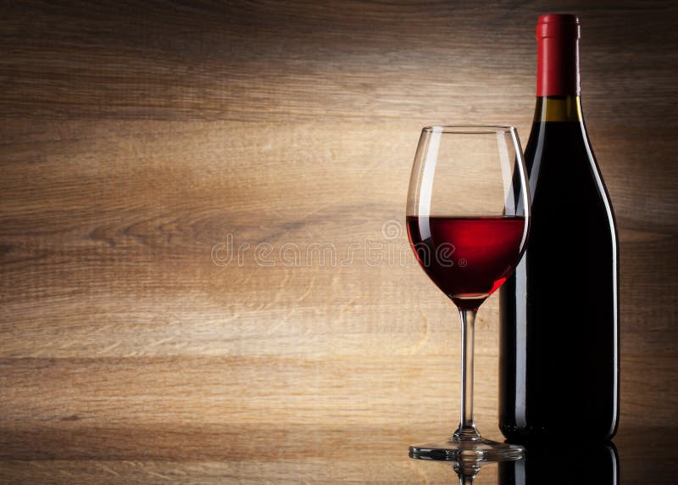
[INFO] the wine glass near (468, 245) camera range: 845 mm.
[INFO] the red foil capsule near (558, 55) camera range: 903 mm.
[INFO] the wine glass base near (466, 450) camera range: 839 mm.
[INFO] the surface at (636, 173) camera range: 1041 mm.
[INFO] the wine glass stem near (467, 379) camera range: 866 mm.
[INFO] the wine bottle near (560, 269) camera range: 916 mm.
